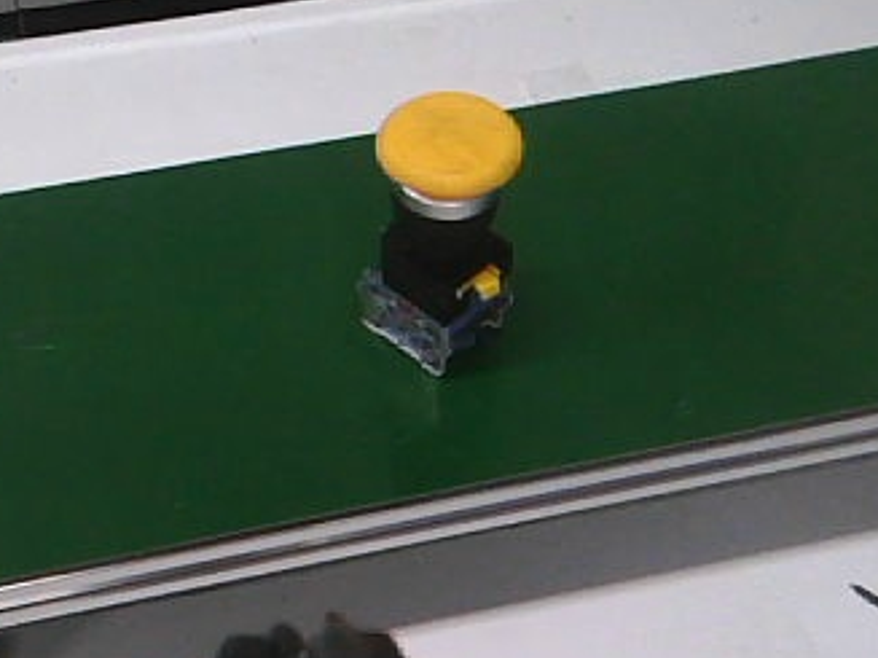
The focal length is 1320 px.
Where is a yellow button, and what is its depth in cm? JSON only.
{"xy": [449, 143], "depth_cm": 34.2}
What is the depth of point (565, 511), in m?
0.379
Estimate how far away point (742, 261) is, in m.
0.417
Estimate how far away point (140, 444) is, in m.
0.376
